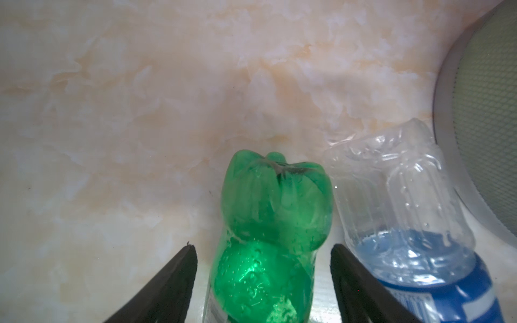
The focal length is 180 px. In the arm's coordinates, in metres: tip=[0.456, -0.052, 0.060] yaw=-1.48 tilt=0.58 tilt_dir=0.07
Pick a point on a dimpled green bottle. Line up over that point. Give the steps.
Dimpled green bottle: pixel (277, 201)
Spot straight below the gripper: (260, 258)
Offset right in the picture: about 0.008 m
Offset up in the picture: about 0.029 m
Picture right, in the arm's axes = (cos(yaw), sin(yaw)) = (cos(-1.48), sin(-1.48)) = (0.091, -0.996)
Picture up, in the arm's axes = (-sin(yaw), cos(yaw)) = (0.996, 0.091)
Move = offset right * picture right + offset up * picture up = 0.008 * (0.091, -0.996) + 0.029 * (0.996, 0.091) = (0.030, -0.005) m
Goal = tip + move = (0.456, -0.052) + (0.030, -0.005) = (0.486, -0.057) m
Distance to move = sqrt(0.030^2 + (-0.005)^2) = 0.030 m
Already lined up (within 0.02 m)? 0.030 >= 0.02, so no
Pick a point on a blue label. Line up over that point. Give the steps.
Blue label: pixel (462, 302)
Spot straight below the gripper: (260, 258)
Offset right in the picture: about 0.092 m
Offset up in the picture: about -0.014 m
Picture right, in the arm's axes = (cos(yaw), sin(yaw)) = (cos(-1.48), sin(-1.48)) = (0.091, -0.996)
Picture up, in the arm's axes = (-sin(yaw), cos(yaw)) = (0.996, 0.091)
Move = offset right * picture right + offset up * picture up = 0.092 * (0.091, -0.996) + (-0.014) * (0.996, 0.091) = (-0.006, -0.093) m
Goal = tip + move = (0.456, -0.052) + (-0.006, -0.093) = (0.450, -0.145) m
Distance to move = sqrt((-0.006)^2 + (-0.093)^2) = 0.093 m
Already lined up (within 0.02 m)? 0.093 >= 0.02, so no
